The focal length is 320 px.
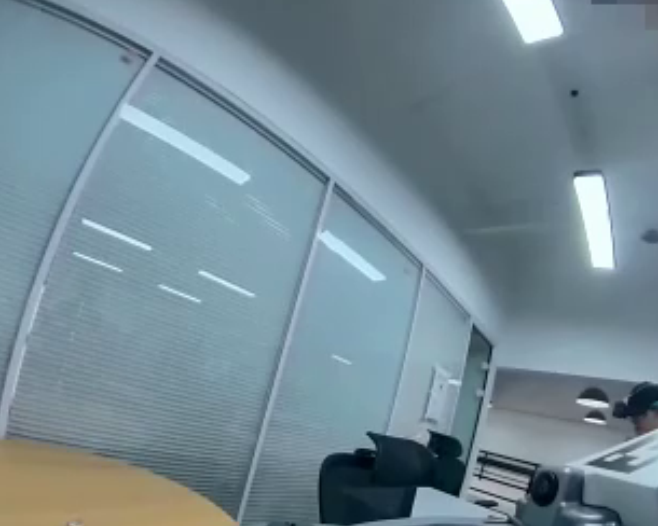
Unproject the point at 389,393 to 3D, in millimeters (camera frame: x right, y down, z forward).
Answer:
(447, 900, 2175)

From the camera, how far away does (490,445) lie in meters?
4.145

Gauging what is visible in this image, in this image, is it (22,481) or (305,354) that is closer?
(22,481)

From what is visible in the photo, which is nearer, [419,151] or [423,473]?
[423,473]

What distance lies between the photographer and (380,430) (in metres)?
2.072

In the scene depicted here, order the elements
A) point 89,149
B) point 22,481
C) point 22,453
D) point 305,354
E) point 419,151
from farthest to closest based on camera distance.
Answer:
point 419,151 → point 305,354 → point 89,149 → point 22,453 → point 22,481

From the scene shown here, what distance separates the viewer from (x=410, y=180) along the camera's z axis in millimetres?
2700

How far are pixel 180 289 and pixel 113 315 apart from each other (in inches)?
11.43

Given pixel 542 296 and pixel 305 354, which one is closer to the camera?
pixel 305 354

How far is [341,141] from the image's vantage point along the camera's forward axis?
2.157 metres

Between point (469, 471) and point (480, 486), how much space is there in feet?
3.671

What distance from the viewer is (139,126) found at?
4.113 ft

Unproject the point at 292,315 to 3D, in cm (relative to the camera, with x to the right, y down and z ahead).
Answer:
(-18.5, 26.4, 165.1)

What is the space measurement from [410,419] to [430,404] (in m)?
0.320

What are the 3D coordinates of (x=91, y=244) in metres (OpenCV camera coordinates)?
(-0.854, -0.116, 1.052)

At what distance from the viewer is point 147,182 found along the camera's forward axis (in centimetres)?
124.5

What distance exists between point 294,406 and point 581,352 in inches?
139.96

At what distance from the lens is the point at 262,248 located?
1.590 metres

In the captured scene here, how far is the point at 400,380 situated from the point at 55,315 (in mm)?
2141

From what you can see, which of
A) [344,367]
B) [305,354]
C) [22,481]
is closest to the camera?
[22,481]

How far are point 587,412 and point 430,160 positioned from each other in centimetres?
407.3

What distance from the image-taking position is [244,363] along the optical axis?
1.417 m

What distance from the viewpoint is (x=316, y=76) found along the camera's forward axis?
2094 mm
